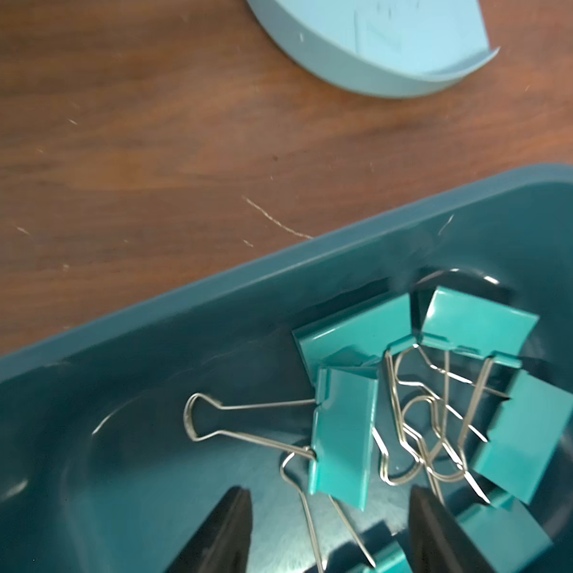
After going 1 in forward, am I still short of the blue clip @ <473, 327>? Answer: yes
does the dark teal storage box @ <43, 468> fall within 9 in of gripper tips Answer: yes
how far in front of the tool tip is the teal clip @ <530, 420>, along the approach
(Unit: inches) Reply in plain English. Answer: Projected onto the approach axis, the distance from the fingertips to the teal clip @ <530, 420> comes to 1.9 in.
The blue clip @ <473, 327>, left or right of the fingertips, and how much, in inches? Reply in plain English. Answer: The lateral shift required before the jaws line up with the blue clip @ <473, 327> is 2.6 in to the right.
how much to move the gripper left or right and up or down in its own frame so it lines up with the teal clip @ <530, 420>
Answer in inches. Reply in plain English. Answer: To center the teal clip @ <530, 420> on the tool axis, the gripper moves 3.7 in to the right and 0.9 in down.
